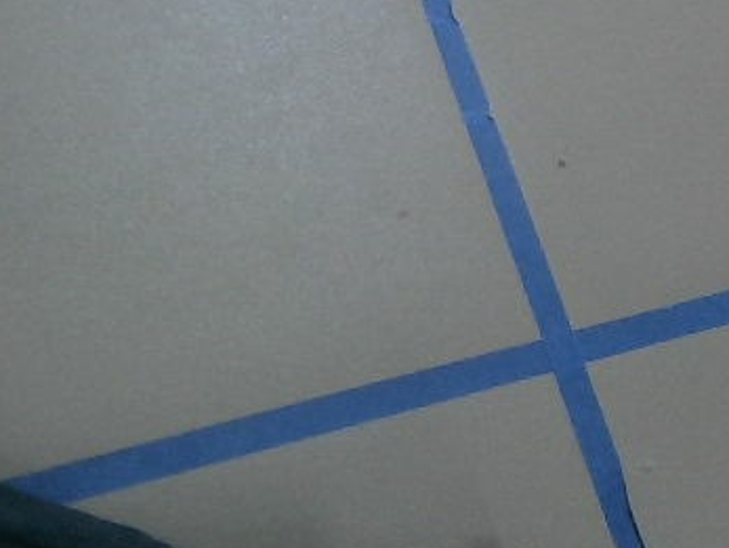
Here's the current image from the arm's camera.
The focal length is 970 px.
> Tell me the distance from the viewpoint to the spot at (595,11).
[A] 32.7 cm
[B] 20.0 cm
[A]
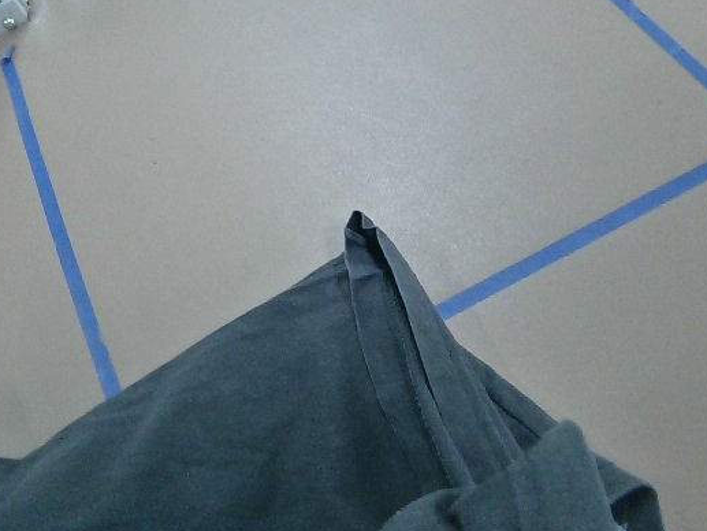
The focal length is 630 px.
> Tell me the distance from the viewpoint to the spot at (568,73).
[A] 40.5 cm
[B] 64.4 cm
[A]
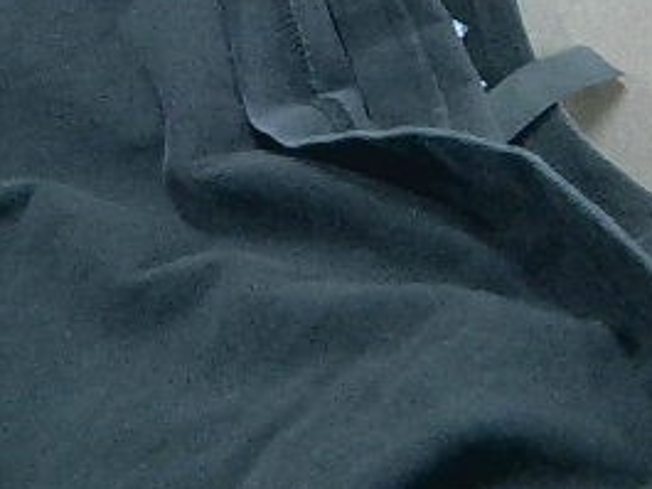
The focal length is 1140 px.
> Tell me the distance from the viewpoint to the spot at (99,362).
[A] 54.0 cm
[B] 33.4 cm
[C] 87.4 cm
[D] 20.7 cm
[B]
